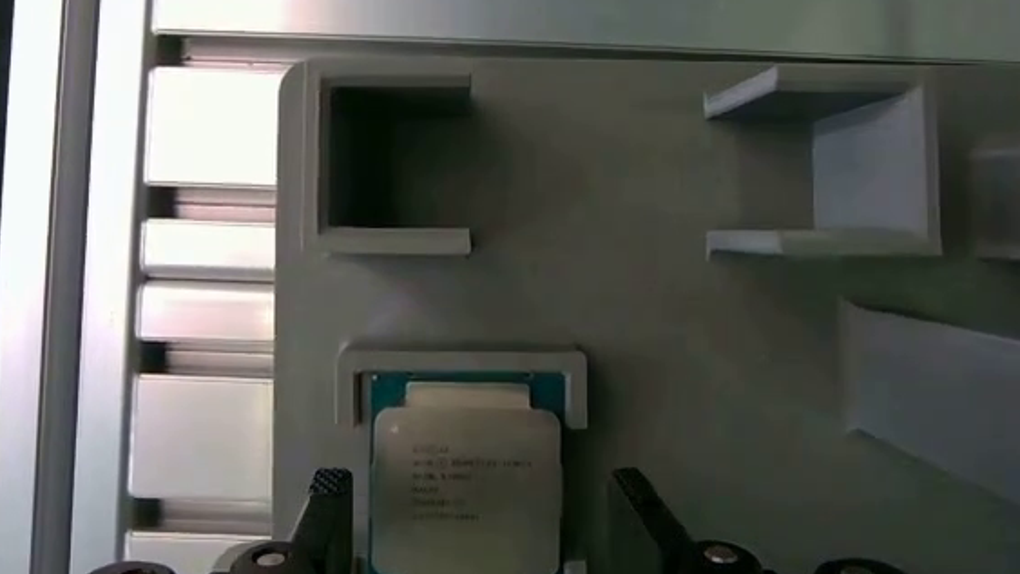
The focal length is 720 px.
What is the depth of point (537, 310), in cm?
17.6
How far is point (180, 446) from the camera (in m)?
0.182
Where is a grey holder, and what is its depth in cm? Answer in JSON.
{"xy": [872, 122], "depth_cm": 15.5}
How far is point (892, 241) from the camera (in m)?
0.139
